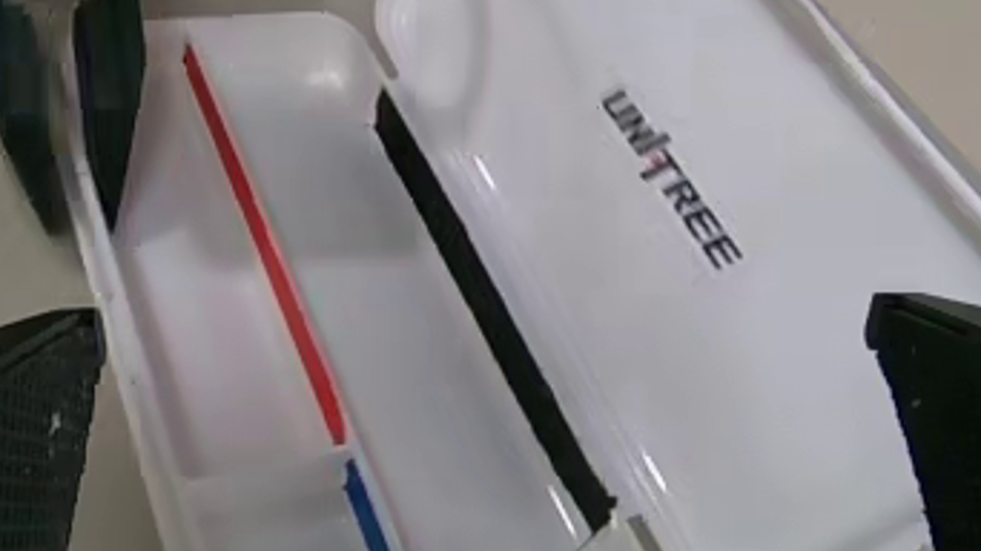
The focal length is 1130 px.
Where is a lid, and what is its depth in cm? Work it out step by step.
Location: (686, 187)
Edges: (535, 353), (865, 67)
Span in the image = sqrt((865 - 535)^2 + (353 - 67)^2) = 437 px
Physical span: about 9.6 cm
Depth = focal length * physical span / span in the image = 1130 * 9.6 / 437 = 24.8 cm
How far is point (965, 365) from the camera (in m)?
0.09
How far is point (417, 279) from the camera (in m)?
0.28
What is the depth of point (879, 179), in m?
0.23
